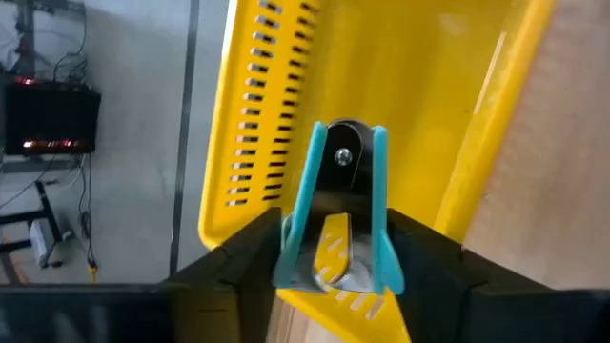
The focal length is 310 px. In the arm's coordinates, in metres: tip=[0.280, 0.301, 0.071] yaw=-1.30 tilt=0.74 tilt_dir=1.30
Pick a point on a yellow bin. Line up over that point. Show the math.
Yellow bin: at (407, 65)
Going straight down, the gripper lands at: (336, 229)
Error right in the picture ≈ 0.009 m
Error up in the picture ≈ 0.070 m
Picture right, in the arm's axes = (cos(yaw), sin(yaw)) = (cos(-1.30), sin(-1.30)) = (0.267, -0.964)
Picture up, in the arm's axes = (-sin(yaw), cos(yaw)) = (0.964, 0.267)
Move = error right * picture right + error up * picture up = 0.009 * (0.267, -0.964) + 0.070 * (0.964, 0.267) = (0.070, 0.010) m
New position = tip + move = (0.280, 0.301) + (0.070, 0.010) = (0.350, 0.311) m
Distance to move = sqrt(0.070^2 + 0.010^2) = 0.071 m
Lined up already (within 0.02 m)? 0.071 >= 0.02, so no
